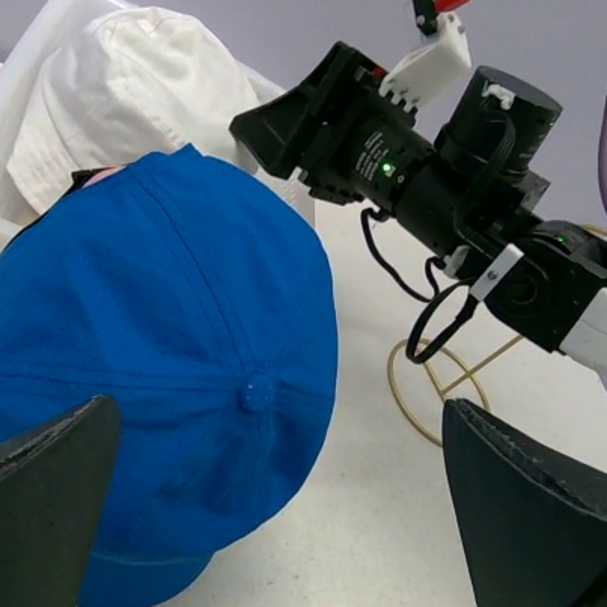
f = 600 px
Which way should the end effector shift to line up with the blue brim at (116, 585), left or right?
Left
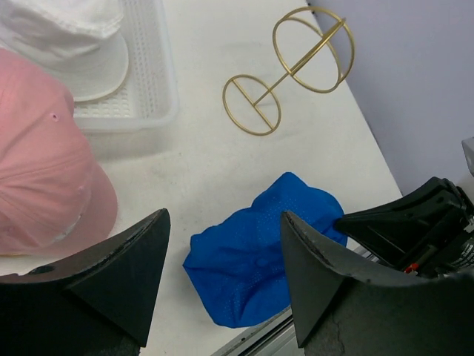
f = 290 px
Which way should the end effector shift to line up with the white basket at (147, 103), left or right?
Left
